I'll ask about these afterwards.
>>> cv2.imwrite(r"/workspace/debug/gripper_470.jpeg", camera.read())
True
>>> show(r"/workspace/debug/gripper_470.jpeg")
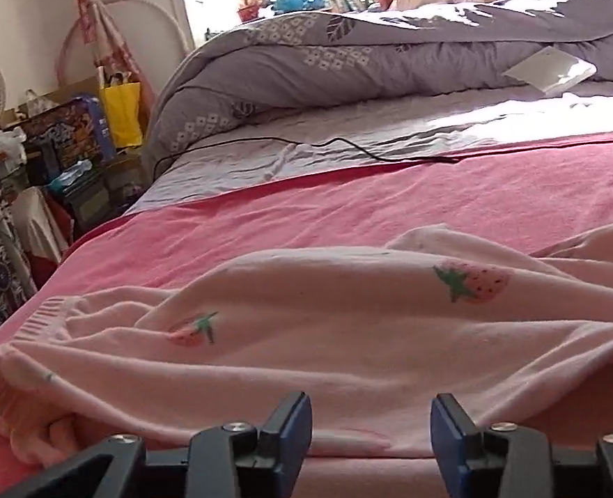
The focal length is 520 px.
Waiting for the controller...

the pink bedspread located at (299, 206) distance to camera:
0.516 m
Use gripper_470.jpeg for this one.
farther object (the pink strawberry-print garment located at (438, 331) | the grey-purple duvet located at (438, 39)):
the grey-purple duvet
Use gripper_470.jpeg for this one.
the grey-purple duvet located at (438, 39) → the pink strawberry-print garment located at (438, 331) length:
0.980 m
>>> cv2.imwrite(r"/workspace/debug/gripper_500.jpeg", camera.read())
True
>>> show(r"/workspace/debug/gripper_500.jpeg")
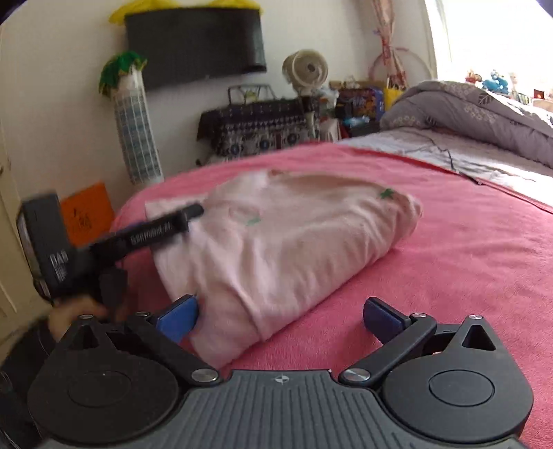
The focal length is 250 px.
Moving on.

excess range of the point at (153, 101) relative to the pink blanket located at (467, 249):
0.973 m
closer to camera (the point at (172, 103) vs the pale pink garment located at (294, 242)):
the pale pink garment located at (294, 242)
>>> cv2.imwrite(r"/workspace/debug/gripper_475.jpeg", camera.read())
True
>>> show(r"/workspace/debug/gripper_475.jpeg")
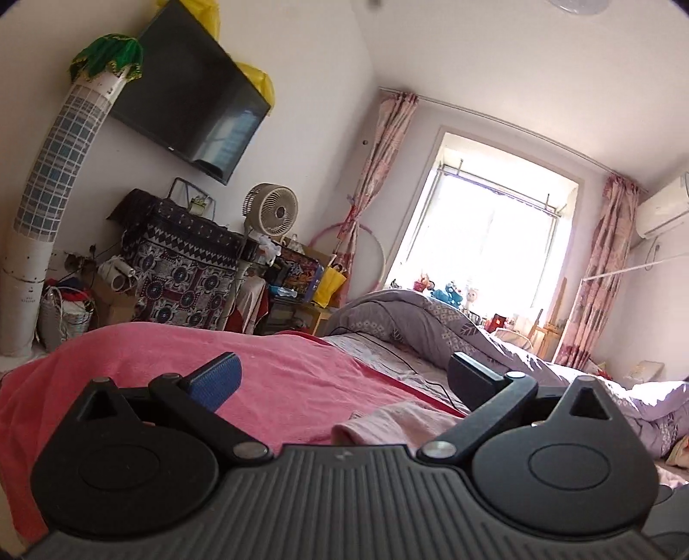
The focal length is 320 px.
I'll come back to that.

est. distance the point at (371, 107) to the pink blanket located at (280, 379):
3.123 m
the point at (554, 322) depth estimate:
2.285 m
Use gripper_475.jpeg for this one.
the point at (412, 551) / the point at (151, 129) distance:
1.397 m
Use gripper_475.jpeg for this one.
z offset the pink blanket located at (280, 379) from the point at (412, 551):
0.300 m
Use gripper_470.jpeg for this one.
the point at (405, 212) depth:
0.438 m
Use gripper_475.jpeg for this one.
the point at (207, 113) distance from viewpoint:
1.207 m
